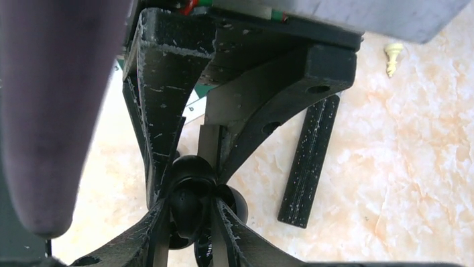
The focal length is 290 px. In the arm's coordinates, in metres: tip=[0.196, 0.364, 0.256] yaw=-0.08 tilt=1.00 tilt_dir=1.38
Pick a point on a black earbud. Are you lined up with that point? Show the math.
Black earbud: pixel (186, 204)
Where the gripper would land if lowered vertically: (190, 202)
Offset right in the picture ≈ -0.004 m
Offset up in the picture ≈ -0.001 m
Picture right, in the arm's axes = (cos(yaw), sin(yaw)) = (cos(-0.08), sin(-0.08)) = (0.997, -0.080)
Picture up, in the arm's axes = (-sin(yaw), cos(yaw)) = (0.080, 0.997)
Move = offset right × picture right + offset up × picture up = -0.004 × (0.997, -0.080) + (-0.001) × (0.080, 0.997) = (-0.004, -0.001) m
Goal = tip + move = (0.196, 0.364) + (-0.004, -0.001) = (0.192, 0.363) m
Distance to move = √((-0.004)² + (-0.001)²) = 0.004 m
Lined up (within 0.02 m)? 0.004 < 0.02, so yes
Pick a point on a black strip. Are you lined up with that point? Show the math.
Black strip: pixel (310, 161)
Where the gripper would land if lowered vertically: (190, 202)
Offset right in the picture ≈ 0.191 m
Offset up in the picture ≈ 0.050 m
Picture right, in the arm's axes = (cos(yaw), sin(yaw)) = (cos(-0.08), sin(-0.08)) = (0.997, -0.080)
Picture up, in the arm's axes = (-sin(yaw), cos(yaw)) = (0.080, 0.997)
Move = offset right × picture right + offset up × picture up = 0.191 × (0.997, -0.080) + 0.050 × (0.080, 0.997) = (0.194, 0.035) m
Goal = tip + move = (0.196, 0.364) + (0.194, 0.035) = (0.390, 0.399) m
Distance to move = √(0.194² + 0.035²) = 0.197 m
Lined up (within 0.02 m)? 0.197 ≥ 0.02, so no
